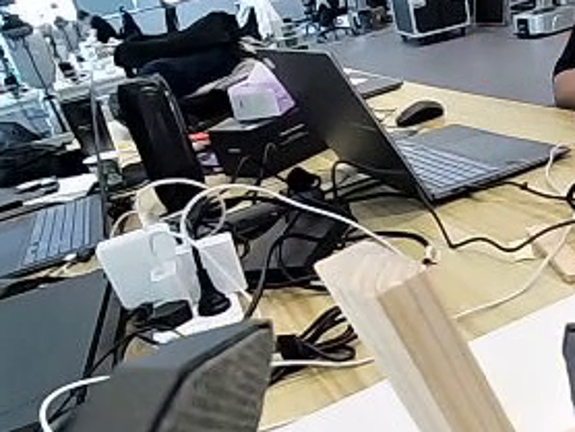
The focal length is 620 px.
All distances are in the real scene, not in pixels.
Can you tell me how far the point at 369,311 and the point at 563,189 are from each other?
714 millimetres

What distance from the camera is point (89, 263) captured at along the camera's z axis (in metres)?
1.003

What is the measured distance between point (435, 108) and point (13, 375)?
974 mm

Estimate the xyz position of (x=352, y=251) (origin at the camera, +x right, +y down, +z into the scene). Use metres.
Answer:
(0.018, 0.010, 0.179)

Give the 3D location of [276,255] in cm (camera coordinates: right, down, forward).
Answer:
(-1.3, 4.7, 76.7)

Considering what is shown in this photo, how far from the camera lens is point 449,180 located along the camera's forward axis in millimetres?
903

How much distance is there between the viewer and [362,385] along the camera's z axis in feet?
1.692

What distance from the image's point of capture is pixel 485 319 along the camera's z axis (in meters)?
0.557

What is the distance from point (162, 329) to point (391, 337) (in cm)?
52.5

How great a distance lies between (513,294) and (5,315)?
60.2 centimetres

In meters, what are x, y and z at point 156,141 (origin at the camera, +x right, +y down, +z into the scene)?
(-0.209, -0.116, 1.150)

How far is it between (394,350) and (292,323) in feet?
1.615

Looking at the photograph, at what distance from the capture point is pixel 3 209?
4.701ft

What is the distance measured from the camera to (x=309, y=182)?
96.8cm

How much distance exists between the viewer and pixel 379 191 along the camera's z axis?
979mm

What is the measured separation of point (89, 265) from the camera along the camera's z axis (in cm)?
100.3

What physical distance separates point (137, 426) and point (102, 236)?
1.049m

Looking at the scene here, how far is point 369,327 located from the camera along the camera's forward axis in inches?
6.55
